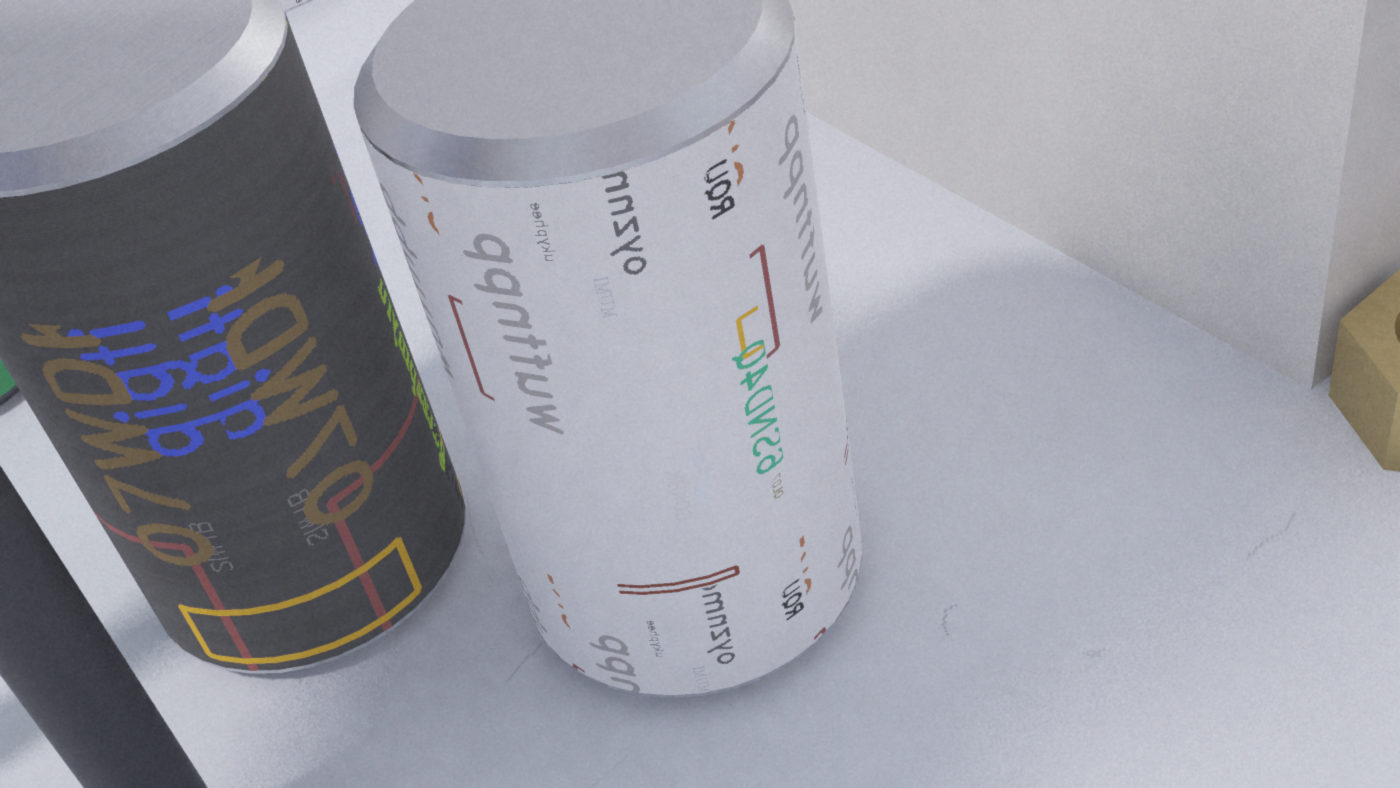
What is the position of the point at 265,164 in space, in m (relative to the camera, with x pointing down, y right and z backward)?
(-0.036, -0.068, -0.245)

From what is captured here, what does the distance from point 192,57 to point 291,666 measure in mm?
121

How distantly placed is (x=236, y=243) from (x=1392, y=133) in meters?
0.206

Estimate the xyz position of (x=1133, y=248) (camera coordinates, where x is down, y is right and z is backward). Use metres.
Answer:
(-0.032, 0.095, -0.344)

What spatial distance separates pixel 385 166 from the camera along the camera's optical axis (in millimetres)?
222

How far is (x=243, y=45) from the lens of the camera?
242 mm

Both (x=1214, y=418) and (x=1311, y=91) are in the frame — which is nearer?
(x=1311, y=91)

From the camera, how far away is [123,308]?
243mm

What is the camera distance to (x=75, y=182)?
0.747 feet

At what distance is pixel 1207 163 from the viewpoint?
12.29 inches

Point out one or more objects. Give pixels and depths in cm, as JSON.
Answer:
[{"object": "can", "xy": [630, 318], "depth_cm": 22.4}]

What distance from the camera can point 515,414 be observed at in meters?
0.243

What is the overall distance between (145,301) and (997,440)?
170mm

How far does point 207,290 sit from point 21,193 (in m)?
0.031

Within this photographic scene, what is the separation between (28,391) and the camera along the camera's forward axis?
0.865 feet

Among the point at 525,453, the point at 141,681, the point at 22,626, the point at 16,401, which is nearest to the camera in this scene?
the point at 22,626

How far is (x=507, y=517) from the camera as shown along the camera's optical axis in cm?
27.1

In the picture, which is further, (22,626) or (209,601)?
(209,601)
